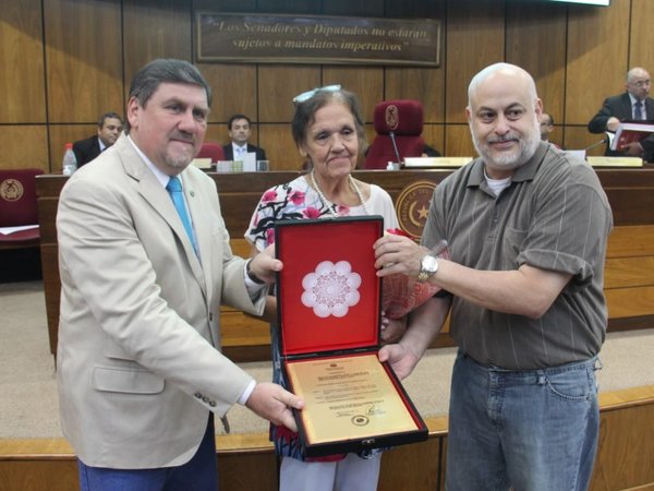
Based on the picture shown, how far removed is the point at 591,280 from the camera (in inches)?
50.2

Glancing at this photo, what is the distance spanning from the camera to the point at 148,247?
1206 millimetres

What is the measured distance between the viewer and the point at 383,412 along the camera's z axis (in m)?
1.21

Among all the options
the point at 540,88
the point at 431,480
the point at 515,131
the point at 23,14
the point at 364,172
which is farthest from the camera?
the point at 540,88

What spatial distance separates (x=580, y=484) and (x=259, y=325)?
5.80 ft

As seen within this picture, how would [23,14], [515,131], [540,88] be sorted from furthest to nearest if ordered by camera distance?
1. [540,88]
2. [23,14]
3. [515,131]

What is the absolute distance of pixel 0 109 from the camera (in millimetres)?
5312

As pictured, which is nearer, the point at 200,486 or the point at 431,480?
the point at 200,486

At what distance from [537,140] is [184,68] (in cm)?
79

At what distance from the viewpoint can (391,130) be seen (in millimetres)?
4109

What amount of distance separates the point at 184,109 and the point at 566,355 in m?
0.99

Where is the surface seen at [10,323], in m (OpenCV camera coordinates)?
(-1.97, 0.49, 3.65)

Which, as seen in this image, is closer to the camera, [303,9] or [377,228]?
[377,228]

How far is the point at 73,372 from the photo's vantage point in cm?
122

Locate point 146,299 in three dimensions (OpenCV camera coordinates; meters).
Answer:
(-0.35, 0.11, 1.15)

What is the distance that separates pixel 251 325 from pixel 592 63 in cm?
556

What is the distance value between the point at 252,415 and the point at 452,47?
5.14m

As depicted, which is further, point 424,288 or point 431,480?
point 431,480

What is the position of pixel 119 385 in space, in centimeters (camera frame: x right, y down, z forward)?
(-43, 29, 120)

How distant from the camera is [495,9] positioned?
6.34 meters

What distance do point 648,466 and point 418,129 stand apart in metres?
2.57

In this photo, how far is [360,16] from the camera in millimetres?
6035

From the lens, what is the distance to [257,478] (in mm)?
2004
